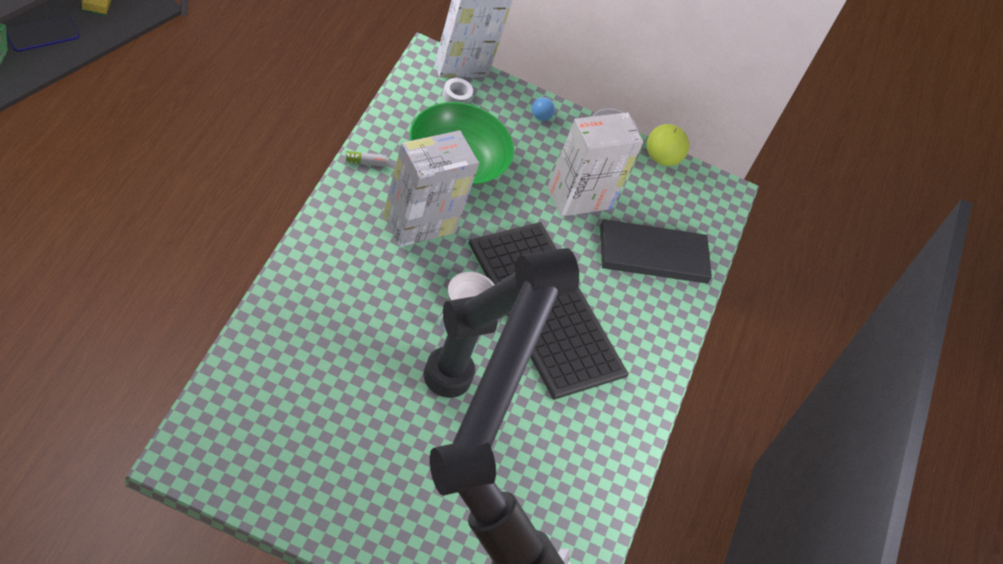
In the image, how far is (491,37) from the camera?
2.352 metres

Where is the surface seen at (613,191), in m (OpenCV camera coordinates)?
(0.181, -0.147, 2.275)

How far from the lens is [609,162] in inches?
86.65

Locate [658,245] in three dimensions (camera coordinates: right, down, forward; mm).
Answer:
(254, -59, 2269)

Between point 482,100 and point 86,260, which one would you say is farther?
point 86,260

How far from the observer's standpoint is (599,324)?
2.155 metres

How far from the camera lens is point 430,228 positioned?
85.33 inches

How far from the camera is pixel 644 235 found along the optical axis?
89.56 inches

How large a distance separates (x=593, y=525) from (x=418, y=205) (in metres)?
0.538

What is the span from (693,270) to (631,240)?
0.362 feet

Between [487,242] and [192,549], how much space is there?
0.901 metres

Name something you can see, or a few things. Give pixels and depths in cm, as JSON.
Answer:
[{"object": "keyboard", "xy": [570, 323], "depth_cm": 213.9}, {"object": "box", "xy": [655, 251], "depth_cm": 226.0}]

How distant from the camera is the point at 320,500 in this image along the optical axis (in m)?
1.889

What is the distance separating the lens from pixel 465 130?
2.329 meters

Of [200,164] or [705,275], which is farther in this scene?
[200,164]

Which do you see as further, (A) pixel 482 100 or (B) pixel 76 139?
(B) pixel 76 139

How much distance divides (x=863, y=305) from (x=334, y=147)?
1.321m

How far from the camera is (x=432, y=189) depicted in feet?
6.825
